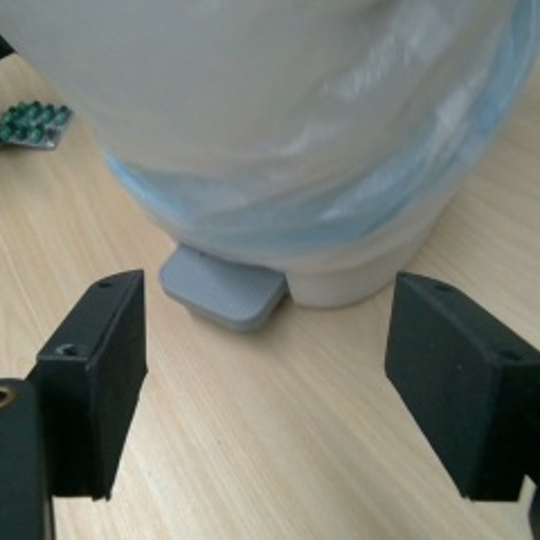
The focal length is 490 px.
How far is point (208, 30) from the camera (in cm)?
12.6
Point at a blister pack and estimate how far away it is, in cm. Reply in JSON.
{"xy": [25, 122], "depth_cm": 42.8}
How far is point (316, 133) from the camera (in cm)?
15.9
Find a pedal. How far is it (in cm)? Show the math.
Location: (226, 289)
Edges: (161, 273), (276, 307)
Size in the image = √((276 − 161)² + (307 − 273)²) = 120 px
Actual size ≈ 6.6 cm
Distance from the camera = focal length × actual size ÷ size in the image = 490 × 6.6 ÷ 120 = 26.9 cm
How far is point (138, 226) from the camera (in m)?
0.34
